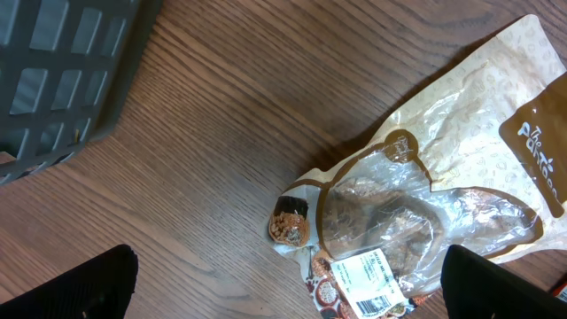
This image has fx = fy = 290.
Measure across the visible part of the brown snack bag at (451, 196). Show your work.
Real size ≈ 13.3 cm
Edge pixels: (392, 114), (499, 262)
Size in pixels = sqrt((499 - 392)^2 + (262 - 114)^2) = 183 px
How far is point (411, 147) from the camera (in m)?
0.192
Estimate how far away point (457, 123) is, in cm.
17.6
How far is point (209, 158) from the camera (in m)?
0.242
